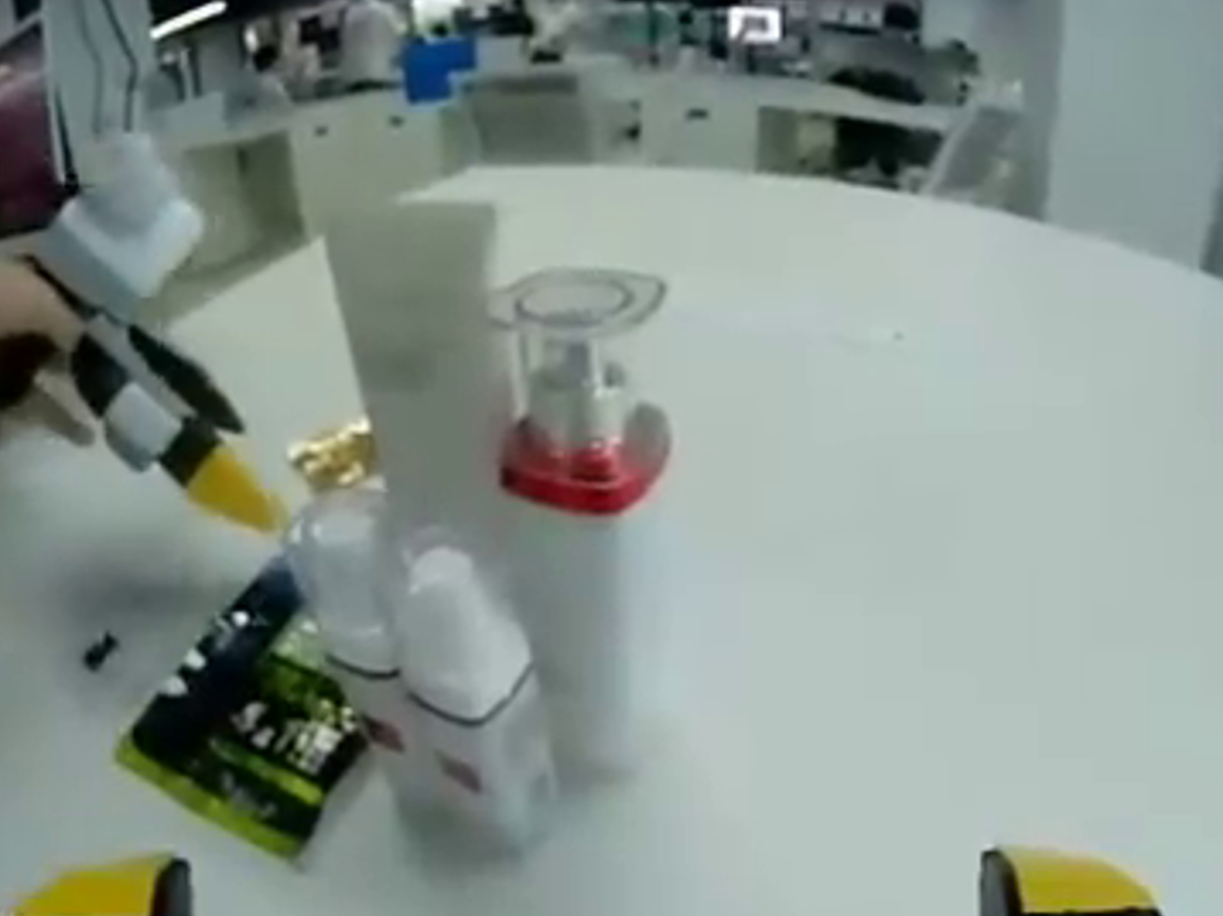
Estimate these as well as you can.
### How wide does the small white bottle at 466,647 measure?
approximately 3.1 cm

